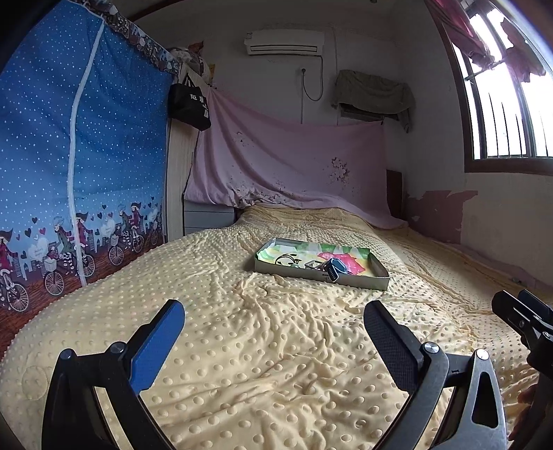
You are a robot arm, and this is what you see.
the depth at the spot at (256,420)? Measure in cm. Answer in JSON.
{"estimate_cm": 14.1}

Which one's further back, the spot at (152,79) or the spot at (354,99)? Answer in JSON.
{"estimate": "spot at (354,99)"}

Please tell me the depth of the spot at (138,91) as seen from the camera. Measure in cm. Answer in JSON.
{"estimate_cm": 80.9}

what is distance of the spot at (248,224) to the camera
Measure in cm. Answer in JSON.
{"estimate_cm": 117.0}

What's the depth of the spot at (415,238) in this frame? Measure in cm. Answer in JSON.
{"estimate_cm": 132.1}

